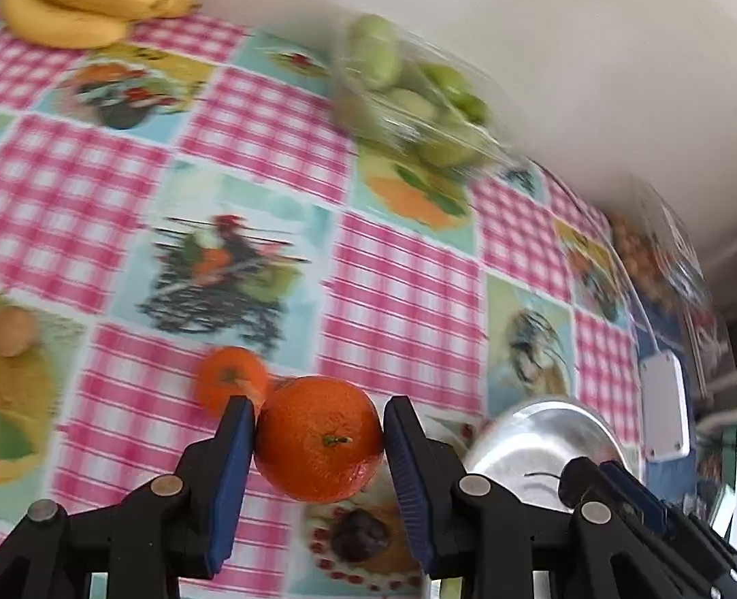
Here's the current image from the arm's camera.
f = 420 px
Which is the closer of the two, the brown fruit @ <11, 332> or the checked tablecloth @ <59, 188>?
The brown fruit
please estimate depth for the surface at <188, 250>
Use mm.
About 227 millimetres
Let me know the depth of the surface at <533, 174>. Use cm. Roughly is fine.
About 46 centimetres
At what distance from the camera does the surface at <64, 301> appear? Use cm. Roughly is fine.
About 18 centimetres
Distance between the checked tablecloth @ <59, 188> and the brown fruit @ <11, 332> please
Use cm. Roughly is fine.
About 10 centimetres
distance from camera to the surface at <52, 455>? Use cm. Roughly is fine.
About 15 centimetres
